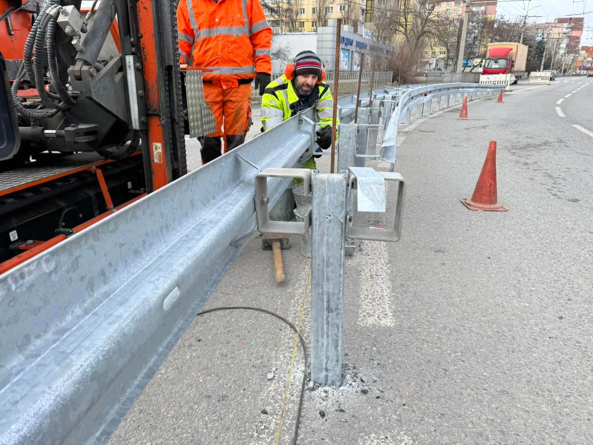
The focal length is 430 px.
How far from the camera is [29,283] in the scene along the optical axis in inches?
30.3

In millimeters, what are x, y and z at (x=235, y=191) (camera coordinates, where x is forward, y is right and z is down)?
(1825, -258, -131)

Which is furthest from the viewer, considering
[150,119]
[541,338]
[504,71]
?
[504,71]

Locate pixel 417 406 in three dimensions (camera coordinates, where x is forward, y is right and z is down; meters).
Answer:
(2.18, 0.61, 0.93)

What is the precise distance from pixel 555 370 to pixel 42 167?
12.3 feet

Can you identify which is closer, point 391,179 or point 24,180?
point 391,179

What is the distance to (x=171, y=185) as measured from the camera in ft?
4.30

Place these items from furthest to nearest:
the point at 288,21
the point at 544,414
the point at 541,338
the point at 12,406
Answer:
the point at 288,21 → the point at 541,338 → the point at 544,414 → the point at 12,406

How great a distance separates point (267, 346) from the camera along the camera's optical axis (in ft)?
8.66

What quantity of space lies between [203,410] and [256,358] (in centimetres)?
46

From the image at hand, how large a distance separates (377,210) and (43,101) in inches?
98.6

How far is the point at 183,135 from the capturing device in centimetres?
346

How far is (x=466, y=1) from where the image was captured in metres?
39.6

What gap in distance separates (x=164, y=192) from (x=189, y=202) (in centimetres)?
17

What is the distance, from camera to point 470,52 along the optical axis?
63.7 m

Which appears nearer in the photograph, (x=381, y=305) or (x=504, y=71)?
(x=381, y=305)

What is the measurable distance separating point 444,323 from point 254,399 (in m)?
1.38

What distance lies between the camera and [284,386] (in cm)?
231

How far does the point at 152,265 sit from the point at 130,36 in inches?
96.4

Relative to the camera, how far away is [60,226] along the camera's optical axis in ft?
9.92

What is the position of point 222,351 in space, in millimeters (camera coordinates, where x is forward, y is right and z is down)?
(2603, -444, 773)

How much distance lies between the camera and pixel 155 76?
310 centimetres

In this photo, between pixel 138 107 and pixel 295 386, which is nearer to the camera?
pixel 295 386
